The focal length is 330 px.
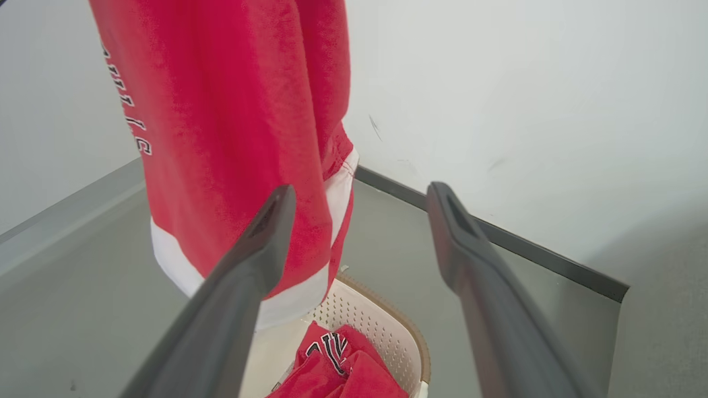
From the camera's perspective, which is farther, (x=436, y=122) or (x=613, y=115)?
(x=436, y=122)

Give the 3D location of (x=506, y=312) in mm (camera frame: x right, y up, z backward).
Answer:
(30, -22, -66)

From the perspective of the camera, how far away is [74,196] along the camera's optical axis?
779mm

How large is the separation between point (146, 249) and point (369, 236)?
0.556m

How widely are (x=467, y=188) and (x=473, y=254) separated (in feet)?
1.955

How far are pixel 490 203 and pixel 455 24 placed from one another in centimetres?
31.6

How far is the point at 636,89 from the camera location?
39.1 cm

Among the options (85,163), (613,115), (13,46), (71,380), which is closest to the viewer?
(613,115)

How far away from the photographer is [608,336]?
590mm

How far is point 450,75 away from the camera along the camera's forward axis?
544 millimetres

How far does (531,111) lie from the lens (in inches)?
19.26

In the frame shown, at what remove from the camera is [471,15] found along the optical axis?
18.62 inches

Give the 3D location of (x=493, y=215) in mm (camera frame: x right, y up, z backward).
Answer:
(260, -30, -633)

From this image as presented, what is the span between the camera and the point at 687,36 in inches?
13.20

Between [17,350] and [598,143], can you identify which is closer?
[598,143]

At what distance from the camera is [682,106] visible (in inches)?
14.58

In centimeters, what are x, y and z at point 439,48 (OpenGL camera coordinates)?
(13.8, 24.3, -53.1)

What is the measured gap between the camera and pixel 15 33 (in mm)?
487

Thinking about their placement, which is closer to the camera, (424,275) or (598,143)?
(598,143)

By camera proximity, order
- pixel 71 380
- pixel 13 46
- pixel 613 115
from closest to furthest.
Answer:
pixel 613 115, pixel 13 46, pixel 71 380

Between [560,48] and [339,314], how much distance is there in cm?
44.6

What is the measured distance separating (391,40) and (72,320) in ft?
2.792

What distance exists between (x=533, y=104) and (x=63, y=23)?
31.37 inches
